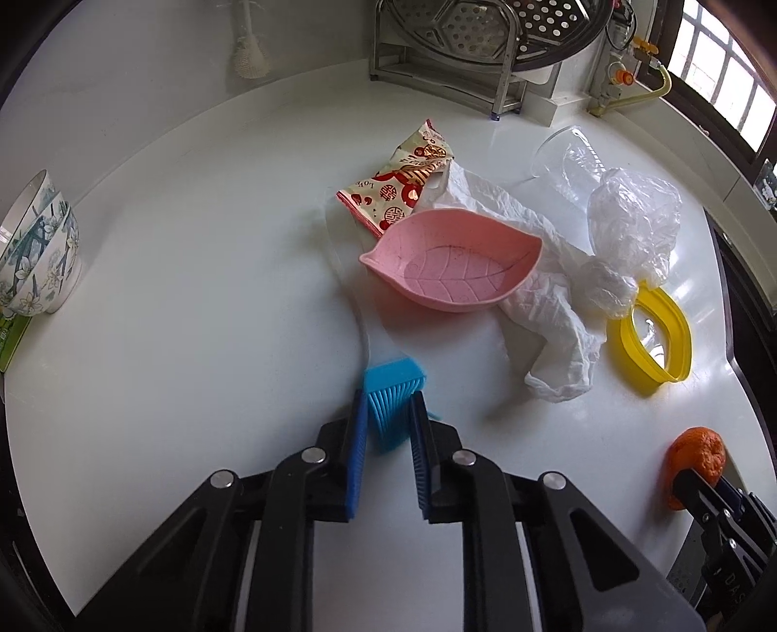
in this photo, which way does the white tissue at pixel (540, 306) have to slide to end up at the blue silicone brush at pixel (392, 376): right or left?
left

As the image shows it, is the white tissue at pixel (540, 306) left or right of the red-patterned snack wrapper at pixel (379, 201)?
right

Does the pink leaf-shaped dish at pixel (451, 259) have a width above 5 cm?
yes

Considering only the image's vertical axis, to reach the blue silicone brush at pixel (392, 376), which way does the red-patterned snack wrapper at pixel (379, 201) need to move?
down

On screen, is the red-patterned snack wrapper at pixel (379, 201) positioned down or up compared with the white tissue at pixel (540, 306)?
up

